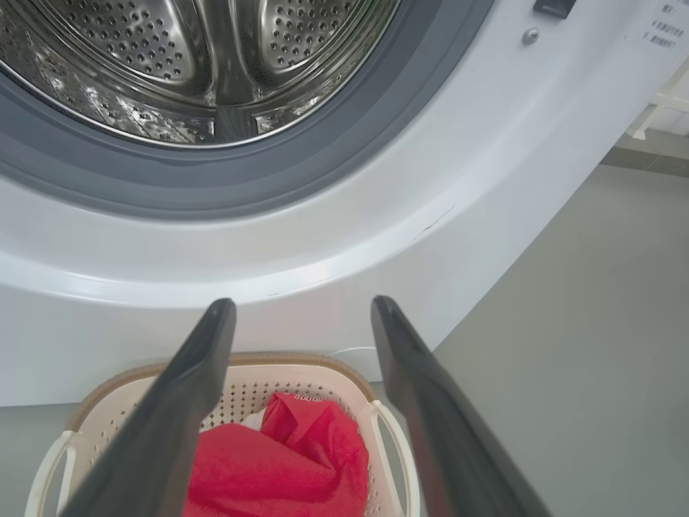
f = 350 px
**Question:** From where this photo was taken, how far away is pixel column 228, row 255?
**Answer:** 28.3 centimetres

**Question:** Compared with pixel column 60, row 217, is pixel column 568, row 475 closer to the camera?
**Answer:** no

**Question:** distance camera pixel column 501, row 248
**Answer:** 33.3 centimetres

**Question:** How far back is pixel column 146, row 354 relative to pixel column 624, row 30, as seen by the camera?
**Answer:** 12.0 centimetres

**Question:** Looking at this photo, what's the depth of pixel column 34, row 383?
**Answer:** 32.5 centimetres

